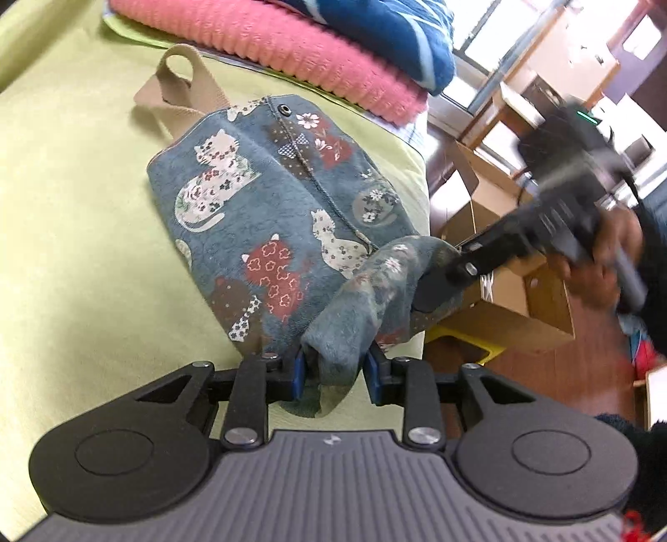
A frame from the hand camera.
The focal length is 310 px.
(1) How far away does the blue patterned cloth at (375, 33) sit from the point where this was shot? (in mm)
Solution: The blue patterned cloth at (375, 33) sits about 273 millimeters away.
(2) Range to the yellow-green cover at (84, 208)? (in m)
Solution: Close to 0.161 meters.
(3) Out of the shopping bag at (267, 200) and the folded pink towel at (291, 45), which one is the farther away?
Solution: Looks like the folded pink towel.
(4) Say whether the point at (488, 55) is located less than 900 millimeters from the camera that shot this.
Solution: No
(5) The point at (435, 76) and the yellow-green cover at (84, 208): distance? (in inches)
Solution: Close to 14.5 inches.
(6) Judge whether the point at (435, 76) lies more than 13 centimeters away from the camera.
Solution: Yes
